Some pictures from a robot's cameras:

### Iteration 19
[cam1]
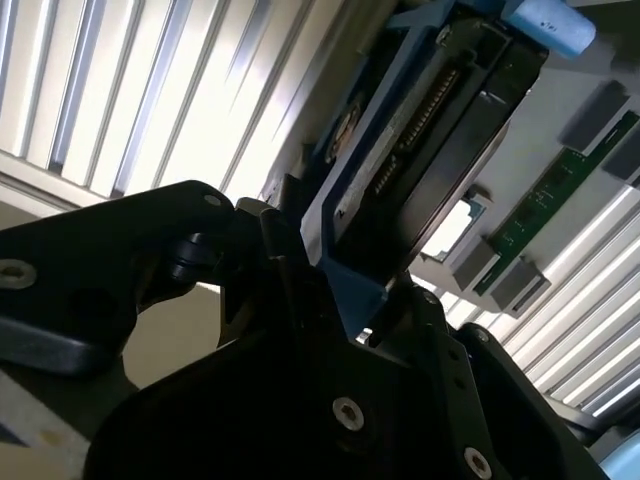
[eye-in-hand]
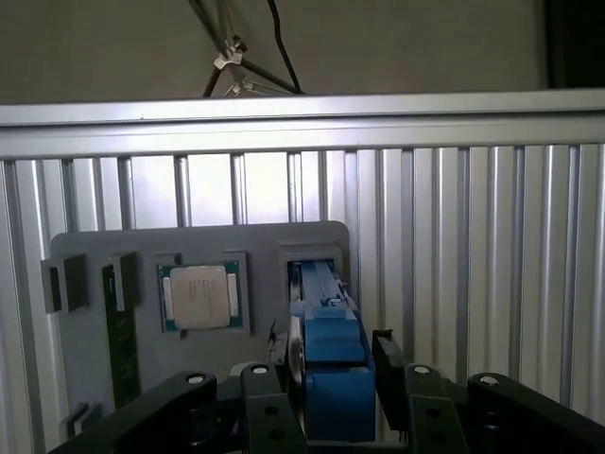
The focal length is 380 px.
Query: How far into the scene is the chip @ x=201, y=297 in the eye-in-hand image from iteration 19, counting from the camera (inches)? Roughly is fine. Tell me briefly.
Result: Maybe 10 inches.

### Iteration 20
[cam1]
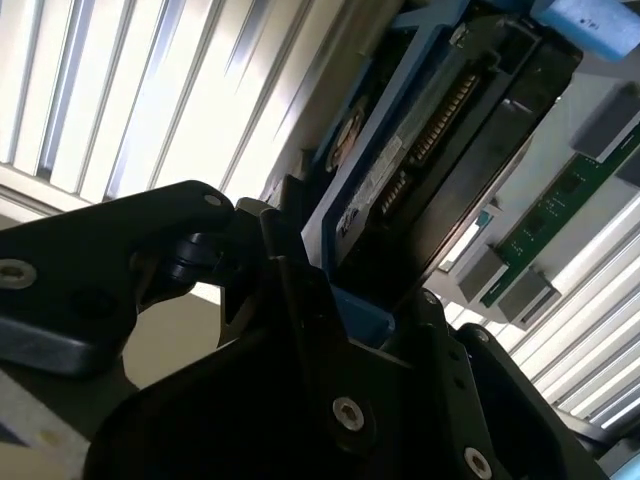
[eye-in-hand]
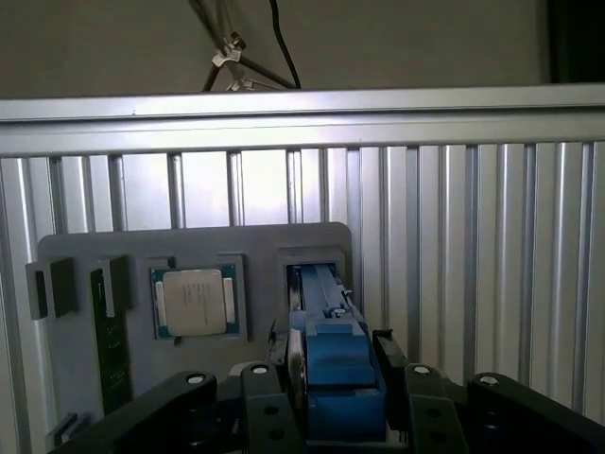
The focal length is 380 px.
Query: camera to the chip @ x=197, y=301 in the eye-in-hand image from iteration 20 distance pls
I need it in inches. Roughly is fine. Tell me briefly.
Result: The chip @ x=197, y=301 in the eye-in-hand image from iteration 20 sits about 9 inches away.
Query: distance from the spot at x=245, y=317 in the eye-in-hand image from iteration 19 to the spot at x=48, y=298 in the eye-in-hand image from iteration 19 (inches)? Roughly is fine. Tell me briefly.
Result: Around 5 inches, point to point.
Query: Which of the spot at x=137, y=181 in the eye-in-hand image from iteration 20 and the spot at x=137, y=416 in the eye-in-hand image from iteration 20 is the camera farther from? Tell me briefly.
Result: The spot at x=137, y=181 in the eye-in-hand image from iteration 20 is the more distant one.
